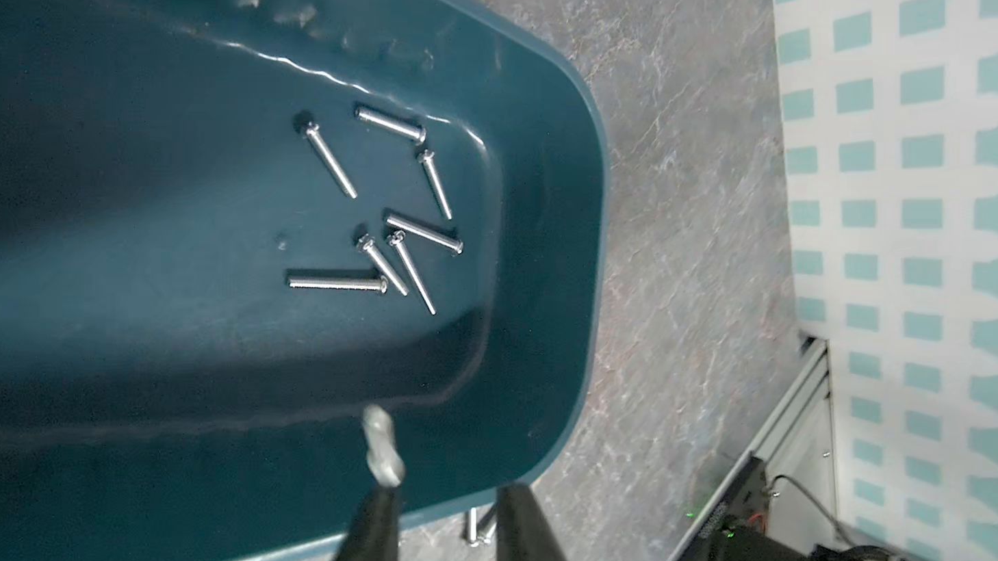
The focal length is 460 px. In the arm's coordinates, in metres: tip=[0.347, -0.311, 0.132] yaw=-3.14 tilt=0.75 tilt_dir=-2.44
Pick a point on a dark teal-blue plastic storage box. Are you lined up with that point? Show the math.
Dark teal-blue plastic storage box: pixel (560, 285)
Where the gripper would land if lowered vertically: (282, 387)
Offset right in the image ≈ 0.113 m
Offset up in the image ≈ 0.036 m
Image right, in the arm's axes = (cos(yaw), sin(yaw)) = (cos(-3.14), sin(-3.14)) = (-1.000, -0.002)
Image up, in the arm's axes = (-sin(yaw), cos(yaw)) = (0.002, -1.000)
Move = offset right * image right + offset up * image up = 0.113 * (-1.000, -0.002) + 0.036 * (0.002, -1.000) = (-0.113, -0.036) m
New position = tip + move = (0.347, -0.311) + (-0.113, -0.036) = (0.234, -0.347) m
Length of the move = sqrt((-0.113)^2 + (-0.036)^2) = 0.119 m
Lined up (within 0.02 m)? 0.119 >= 0.02, so no
